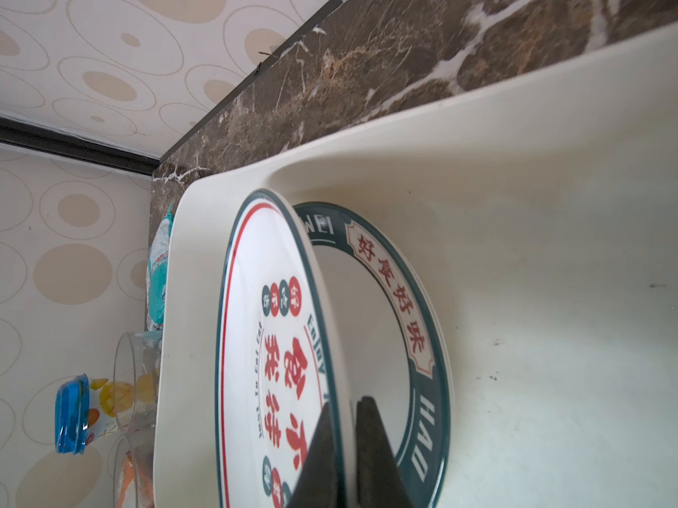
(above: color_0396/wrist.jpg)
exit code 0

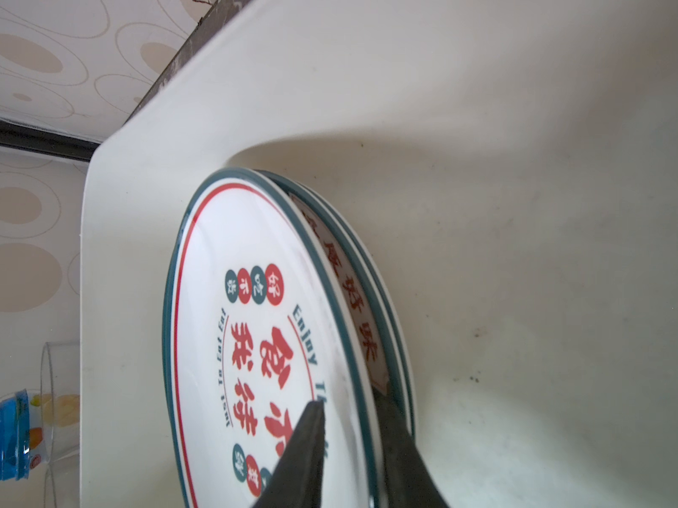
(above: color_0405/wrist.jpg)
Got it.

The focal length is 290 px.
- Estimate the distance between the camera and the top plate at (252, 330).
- around 15.6 cm
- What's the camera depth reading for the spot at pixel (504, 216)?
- around 9.3 cm
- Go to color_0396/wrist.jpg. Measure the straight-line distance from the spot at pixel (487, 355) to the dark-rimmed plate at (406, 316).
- around 4.3 cm
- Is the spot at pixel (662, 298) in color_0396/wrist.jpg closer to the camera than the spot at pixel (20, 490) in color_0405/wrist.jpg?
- yes
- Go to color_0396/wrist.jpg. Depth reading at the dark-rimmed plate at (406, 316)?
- around 13.6 cm
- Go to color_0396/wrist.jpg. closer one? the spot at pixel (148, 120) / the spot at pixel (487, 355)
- the spot at pixel (487, 355)
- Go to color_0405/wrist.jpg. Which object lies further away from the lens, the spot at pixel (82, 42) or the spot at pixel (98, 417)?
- the spot at pixel (82, 42)
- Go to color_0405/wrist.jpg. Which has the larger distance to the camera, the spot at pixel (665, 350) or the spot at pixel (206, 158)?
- the spot at pixel (206, 158)
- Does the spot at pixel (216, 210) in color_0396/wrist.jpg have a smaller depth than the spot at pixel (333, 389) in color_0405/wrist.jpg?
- no
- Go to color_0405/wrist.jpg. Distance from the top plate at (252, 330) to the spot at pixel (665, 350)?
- around 15.7 cm
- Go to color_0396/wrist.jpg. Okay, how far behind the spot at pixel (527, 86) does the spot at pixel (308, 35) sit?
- around 19.2 cm
